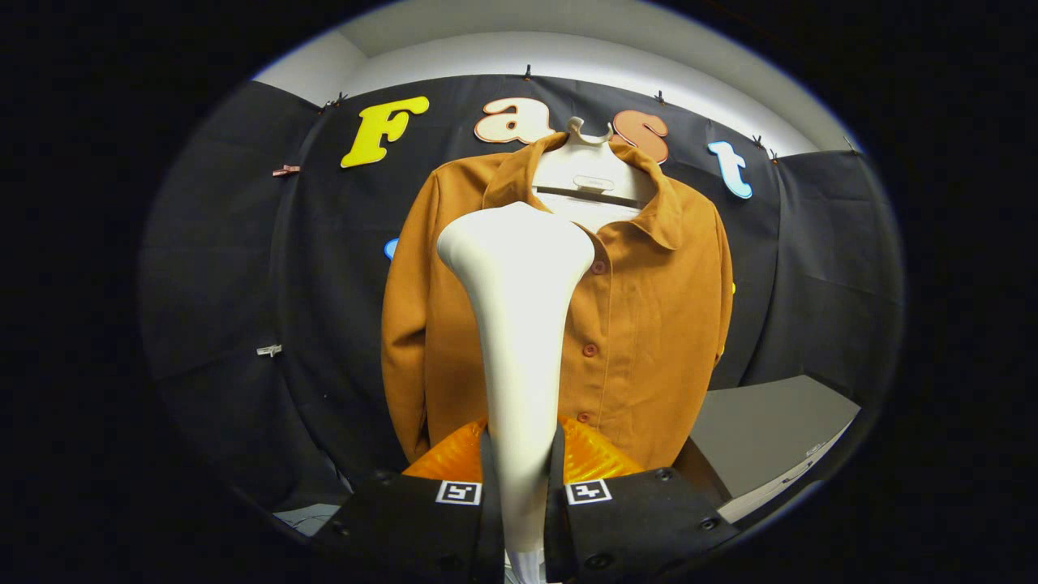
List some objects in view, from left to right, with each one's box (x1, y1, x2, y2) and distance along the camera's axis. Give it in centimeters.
brown button-up shirt: [382, 133, 733, 469]; 27.1 cm
white mannequin torso: [532, 117, 655, 233]; 27.0 cm

